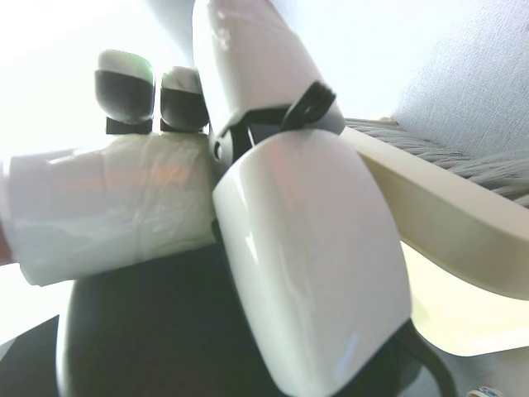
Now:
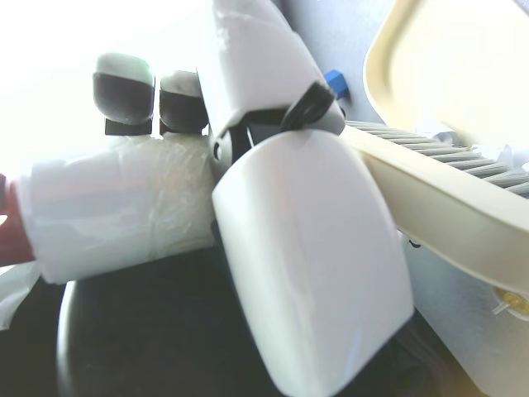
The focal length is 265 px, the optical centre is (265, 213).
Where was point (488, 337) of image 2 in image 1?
out of view
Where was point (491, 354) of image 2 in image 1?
out of view
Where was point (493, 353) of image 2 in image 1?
out of view
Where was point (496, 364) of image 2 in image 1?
out of view
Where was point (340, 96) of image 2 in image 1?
hidden
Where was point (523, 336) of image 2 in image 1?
out of view
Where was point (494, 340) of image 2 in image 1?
out of view
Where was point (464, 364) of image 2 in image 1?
out of view
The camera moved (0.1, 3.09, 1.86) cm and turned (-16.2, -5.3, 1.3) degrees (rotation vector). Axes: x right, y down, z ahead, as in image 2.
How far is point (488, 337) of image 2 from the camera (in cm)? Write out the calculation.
Match in image 1: out of view, so can't triangulate
Depth ≈ 34.0 cm
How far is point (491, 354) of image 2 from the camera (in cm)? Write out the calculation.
Match in image 1: out of view, so can't triangulate
Depth ≈ 35.8 cm
